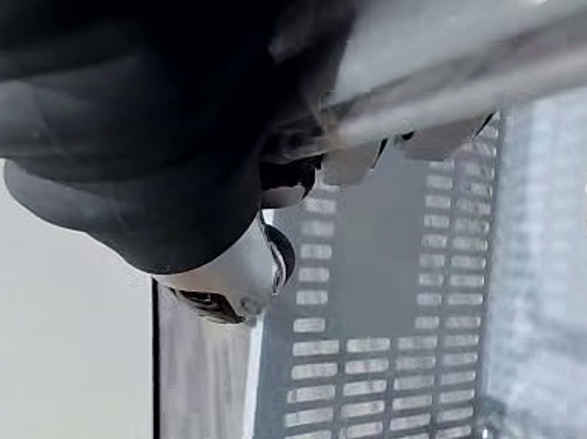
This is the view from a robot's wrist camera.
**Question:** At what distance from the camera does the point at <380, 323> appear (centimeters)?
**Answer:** Around 29.8 centimeters.

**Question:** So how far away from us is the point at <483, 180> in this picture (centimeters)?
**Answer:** Looks like 34.7 centimeters.

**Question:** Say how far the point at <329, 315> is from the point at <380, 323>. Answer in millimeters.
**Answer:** I get 42 millimeters.

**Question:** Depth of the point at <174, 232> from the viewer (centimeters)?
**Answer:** That's 7.5 centimeters.

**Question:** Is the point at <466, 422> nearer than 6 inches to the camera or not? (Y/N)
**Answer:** N

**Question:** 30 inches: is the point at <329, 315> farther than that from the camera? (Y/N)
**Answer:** N

